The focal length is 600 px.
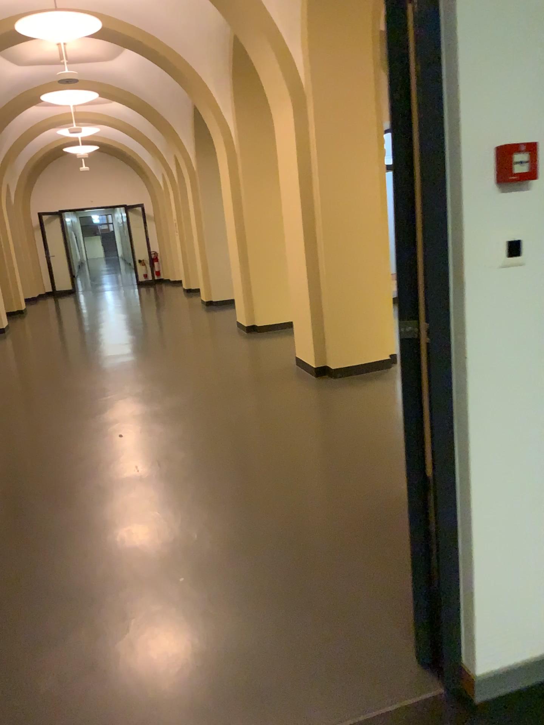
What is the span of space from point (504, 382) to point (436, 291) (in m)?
0.29

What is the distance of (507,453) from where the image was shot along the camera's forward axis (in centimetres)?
158

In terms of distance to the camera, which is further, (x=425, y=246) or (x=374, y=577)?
(x=374, y=577)

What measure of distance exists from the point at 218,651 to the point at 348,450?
180cm

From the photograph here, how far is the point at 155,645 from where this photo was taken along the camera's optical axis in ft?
6.96

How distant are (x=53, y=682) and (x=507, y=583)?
149cm

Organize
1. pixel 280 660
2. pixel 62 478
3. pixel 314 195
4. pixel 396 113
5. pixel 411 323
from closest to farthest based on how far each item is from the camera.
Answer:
pixel 396 113
pixel 411 323
pixel 280 660
pixel 62 478
pixel 314 195

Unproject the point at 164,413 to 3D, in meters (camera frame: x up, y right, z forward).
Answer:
(-0.47, -0.84, 4.77)

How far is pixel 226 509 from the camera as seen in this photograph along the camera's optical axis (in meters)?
3.09

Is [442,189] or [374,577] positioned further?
[374,577]

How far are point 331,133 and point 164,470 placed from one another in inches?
118

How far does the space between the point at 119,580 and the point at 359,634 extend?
1.06 m

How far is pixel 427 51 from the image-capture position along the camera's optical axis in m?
1.41

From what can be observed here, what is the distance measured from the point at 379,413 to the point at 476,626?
263cm

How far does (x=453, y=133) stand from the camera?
142 cm

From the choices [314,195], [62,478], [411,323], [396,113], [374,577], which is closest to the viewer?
[396,113]

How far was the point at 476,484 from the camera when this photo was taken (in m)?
1.69

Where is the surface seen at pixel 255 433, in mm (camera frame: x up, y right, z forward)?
(-545, -109, 4168)

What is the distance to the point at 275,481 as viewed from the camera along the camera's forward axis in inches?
132

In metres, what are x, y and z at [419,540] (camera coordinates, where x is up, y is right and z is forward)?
(-0.56, 0.44, 1.80)

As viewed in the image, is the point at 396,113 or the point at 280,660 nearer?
the point at 396,113

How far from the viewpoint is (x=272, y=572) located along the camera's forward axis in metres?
2.51

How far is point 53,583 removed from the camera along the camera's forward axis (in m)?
2.57
